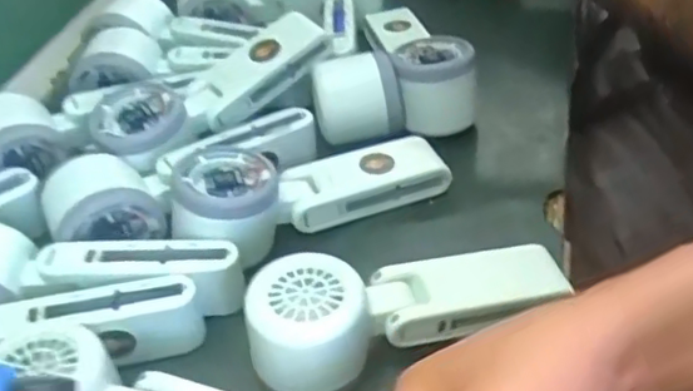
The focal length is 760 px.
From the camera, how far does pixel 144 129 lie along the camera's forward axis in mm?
474

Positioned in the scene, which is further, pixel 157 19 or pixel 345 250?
pixel 157 19

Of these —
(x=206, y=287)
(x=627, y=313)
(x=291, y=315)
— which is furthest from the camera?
(x=206, y=287)

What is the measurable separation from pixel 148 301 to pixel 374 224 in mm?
144

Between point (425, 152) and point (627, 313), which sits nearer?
point (627, 313)

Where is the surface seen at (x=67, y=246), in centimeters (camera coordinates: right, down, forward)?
(-14.7, 2.7, 41.4)

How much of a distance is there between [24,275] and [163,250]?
74 mm

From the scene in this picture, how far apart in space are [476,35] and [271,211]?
1.041 ft

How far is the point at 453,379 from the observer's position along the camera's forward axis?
0.966 feet

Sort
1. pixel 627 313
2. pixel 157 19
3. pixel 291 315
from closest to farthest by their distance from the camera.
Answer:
pixel 627 313 → pixel 291 315 → pixel 157 19

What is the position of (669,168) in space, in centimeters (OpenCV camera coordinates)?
(31.3, -2.6, 70.6)

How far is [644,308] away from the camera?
29.2 centimetres

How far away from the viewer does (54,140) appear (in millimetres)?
494

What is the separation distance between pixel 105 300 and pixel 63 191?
3.86 inches

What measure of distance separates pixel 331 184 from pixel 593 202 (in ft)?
1.34

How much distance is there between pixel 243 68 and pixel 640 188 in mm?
408

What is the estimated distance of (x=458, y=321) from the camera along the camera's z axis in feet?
1.24

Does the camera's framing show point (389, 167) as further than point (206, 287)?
Yes

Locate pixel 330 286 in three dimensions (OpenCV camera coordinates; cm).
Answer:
(-0.7, 4.4, 36.7)

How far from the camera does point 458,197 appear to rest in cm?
47.8

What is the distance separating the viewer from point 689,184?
694 mm

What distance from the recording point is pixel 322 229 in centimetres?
45.8

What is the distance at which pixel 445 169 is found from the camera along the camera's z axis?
47.2 cm
